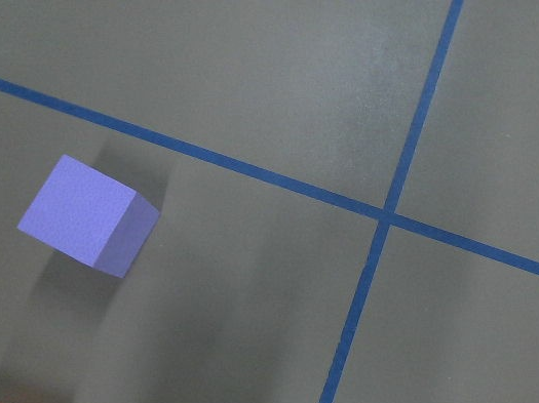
The purple block has a width of 3.2 inches.
By my estimate, the purple block is 12.8 inches from the camera.
